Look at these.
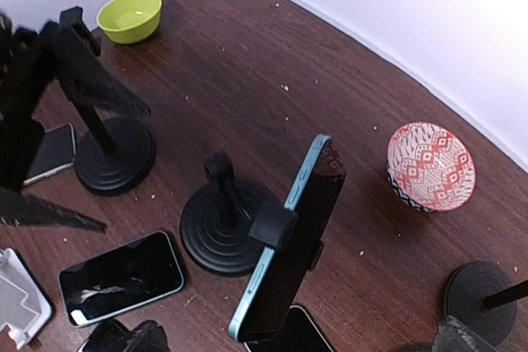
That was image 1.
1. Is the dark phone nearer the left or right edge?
Left
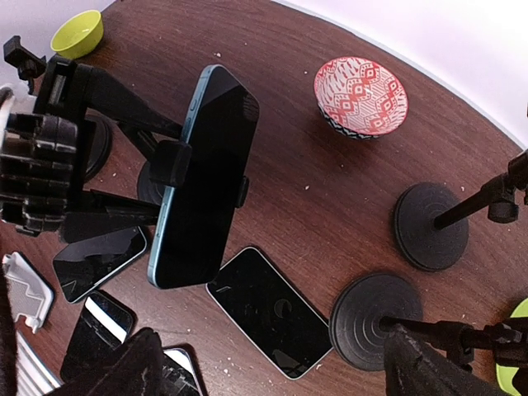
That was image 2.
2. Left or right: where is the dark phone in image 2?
Left
